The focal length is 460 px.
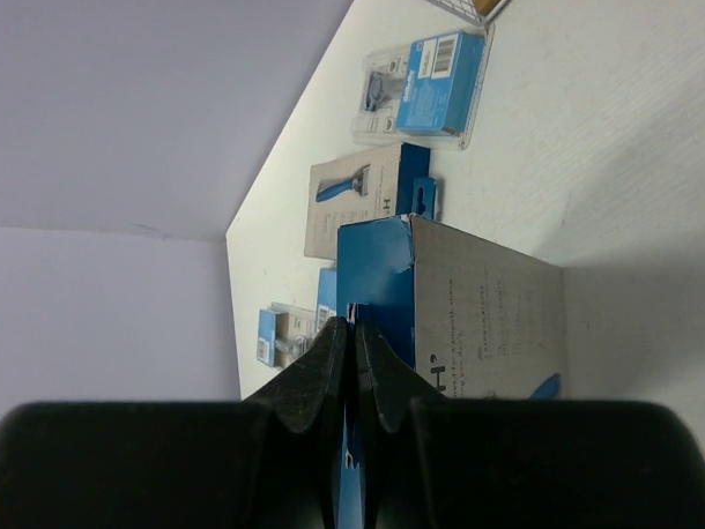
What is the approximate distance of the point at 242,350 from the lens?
0.86 meters

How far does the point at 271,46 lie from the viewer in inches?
24.19

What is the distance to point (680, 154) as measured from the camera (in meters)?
0.24

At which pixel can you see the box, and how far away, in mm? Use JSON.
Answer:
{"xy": [482, 323], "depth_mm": 185}

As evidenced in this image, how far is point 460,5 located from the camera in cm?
38.7

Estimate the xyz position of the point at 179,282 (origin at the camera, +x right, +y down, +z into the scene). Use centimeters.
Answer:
(-36.4, 3.8, 95.6)

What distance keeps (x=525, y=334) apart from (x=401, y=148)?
22.8cm

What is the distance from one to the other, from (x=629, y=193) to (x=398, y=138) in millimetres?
242

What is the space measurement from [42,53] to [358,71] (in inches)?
15.46

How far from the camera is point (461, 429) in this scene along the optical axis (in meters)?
0.03

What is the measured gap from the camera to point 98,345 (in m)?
0.82

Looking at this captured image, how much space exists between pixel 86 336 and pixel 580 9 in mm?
875

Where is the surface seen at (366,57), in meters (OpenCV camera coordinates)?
(0.017, -0.237, 0.517)

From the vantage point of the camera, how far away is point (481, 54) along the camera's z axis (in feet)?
1.20

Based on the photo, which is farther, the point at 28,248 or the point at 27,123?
the point at 28,248

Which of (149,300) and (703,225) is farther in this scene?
(149,300)

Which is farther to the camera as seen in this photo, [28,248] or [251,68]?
[28,248]

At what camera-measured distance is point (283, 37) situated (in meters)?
0.60
